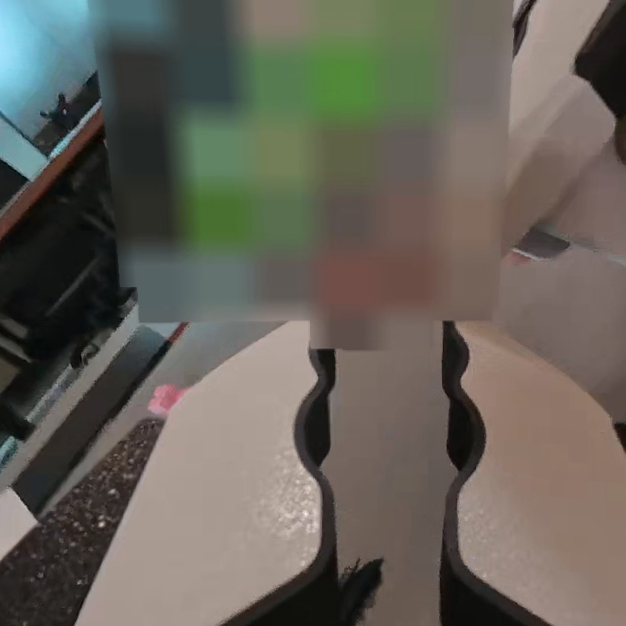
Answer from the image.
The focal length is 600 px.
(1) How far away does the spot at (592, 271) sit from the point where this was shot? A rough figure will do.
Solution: I'd estimate 22 cm.
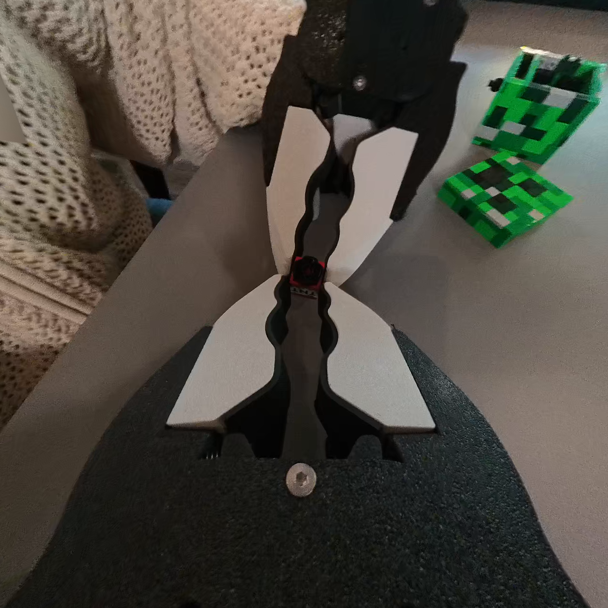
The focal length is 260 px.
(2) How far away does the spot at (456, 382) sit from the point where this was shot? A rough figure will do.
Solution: I'd estimate 15 cm.
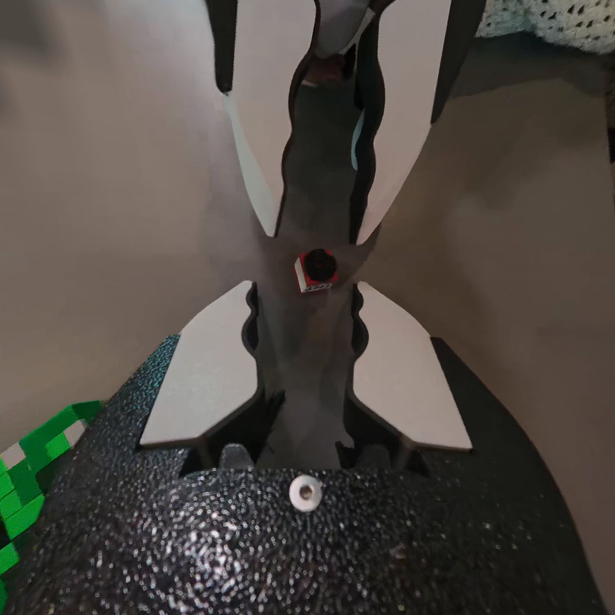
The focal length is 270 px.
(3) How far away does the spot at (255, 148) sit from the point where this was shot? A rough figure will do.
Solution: I'd estimate 11 cm.
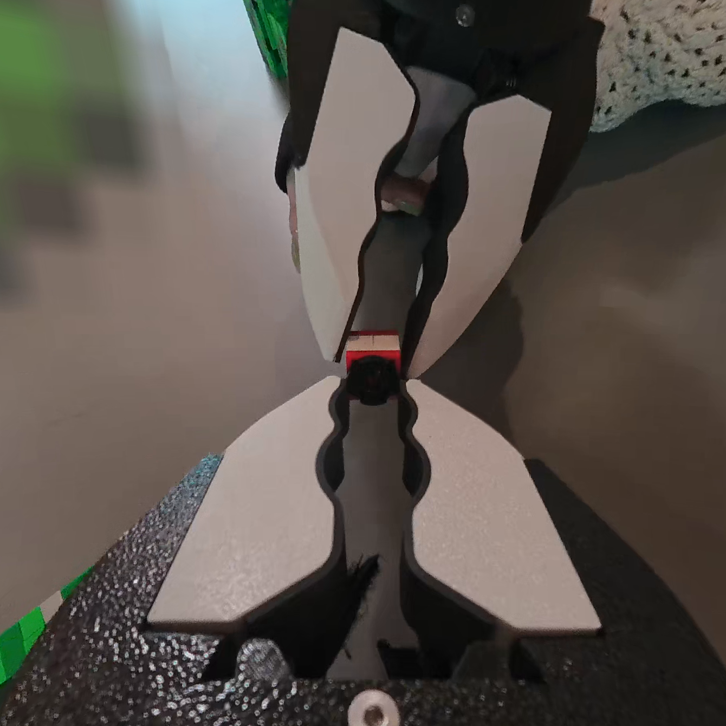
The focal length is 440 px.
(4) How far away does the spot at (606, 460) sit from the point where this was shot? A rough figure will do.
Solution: I'd estimate 15 cm.
